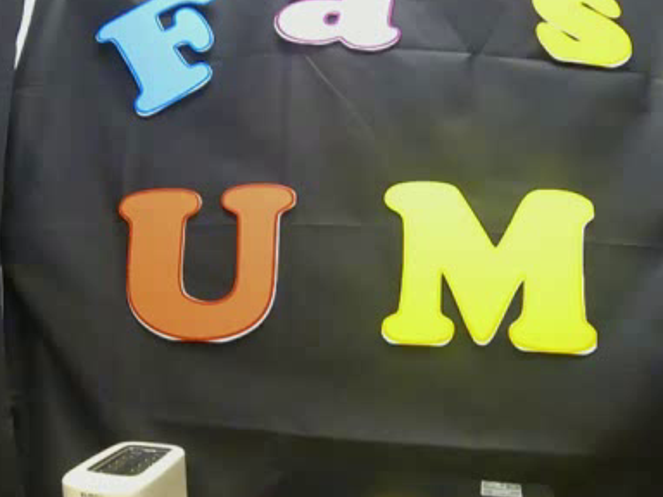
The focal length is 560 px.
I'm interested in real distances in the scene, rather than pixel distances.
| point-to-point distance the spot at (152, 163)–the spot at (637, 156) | 89.6 centimetres |
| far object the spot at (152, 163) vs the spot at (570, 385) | the spot at (152, 163) |
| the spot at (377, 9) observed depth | 102.1 centimetres |
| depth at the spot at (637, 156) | 90.2 centimetres |
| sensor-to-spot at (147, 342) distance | 93.8 centimetres |
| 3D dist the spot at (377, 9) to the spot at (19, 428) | 118.4 centimetres |
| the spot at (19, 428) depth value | 90.5 centimetres |
